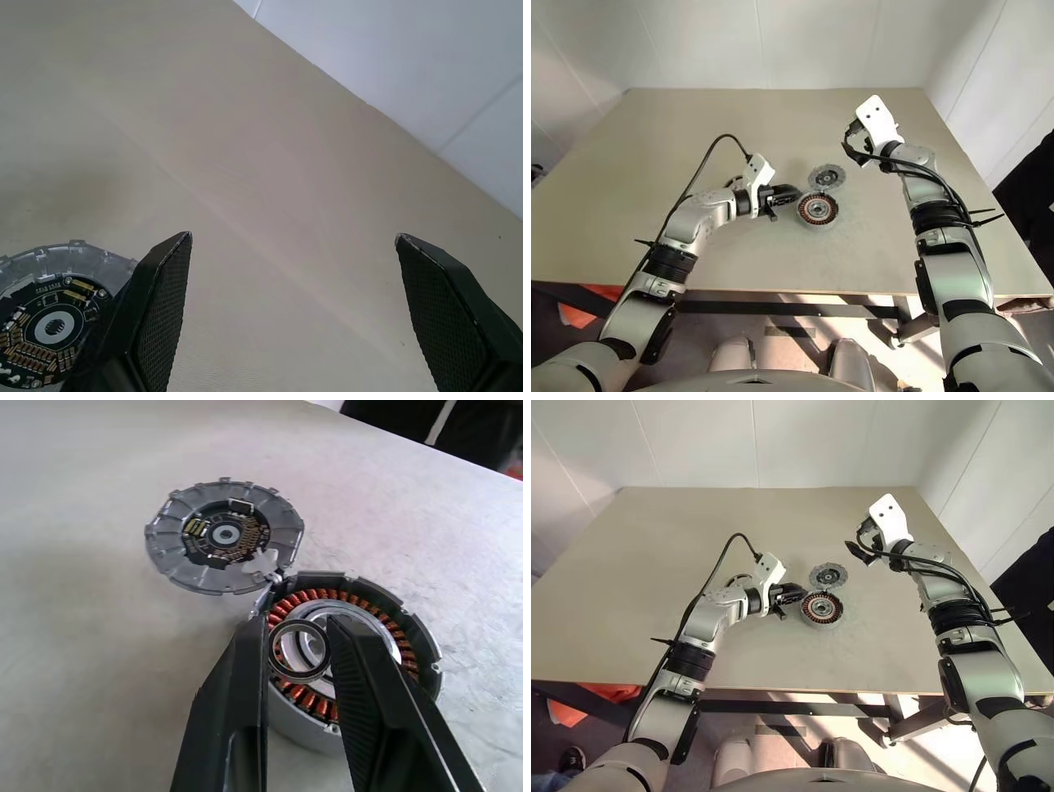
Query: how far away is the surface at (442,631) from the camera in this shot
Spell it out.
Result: nineteen centimetres
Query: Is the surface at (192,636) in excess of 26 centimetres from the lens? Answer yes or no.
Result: no
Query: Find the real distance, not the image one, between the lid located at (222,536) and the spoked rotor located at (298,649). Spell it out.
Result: nine centimetres
